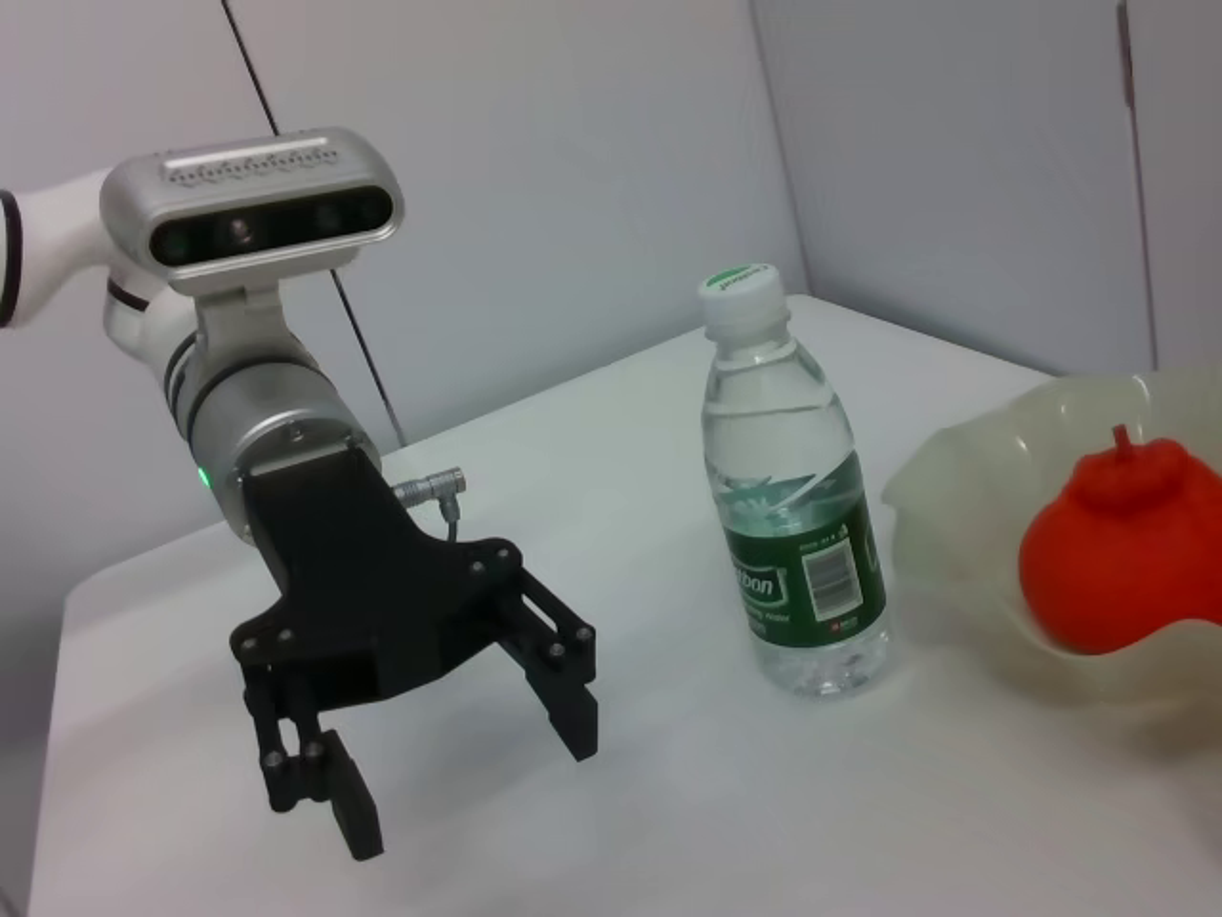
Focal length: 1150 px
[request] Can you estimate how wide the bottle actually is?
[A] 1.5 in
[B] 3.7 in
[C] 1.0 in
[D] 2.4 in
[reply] [D]
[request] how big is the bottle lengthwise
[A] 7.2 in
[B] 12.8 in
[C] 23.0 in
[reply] [A]
